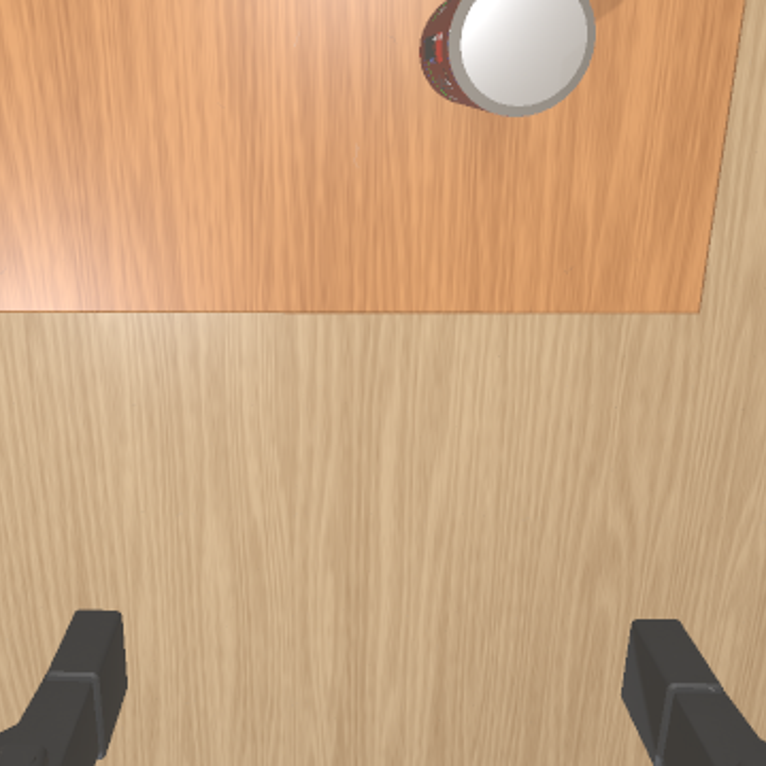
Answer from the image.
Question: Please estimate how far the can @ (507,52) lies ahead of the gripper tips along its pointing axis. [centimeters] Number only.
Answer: 20

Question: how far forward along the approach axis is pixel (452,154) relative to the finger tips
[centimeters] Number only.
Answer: 33

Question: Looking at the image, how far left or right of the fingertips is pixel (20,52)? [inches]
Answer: 7 left

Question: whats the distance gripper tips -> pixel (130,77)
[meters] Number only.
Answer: 0.37

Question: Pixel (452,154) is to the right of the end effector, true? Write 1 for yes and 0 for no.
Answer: 1

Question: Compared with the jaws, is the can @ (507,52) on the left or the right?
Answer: right

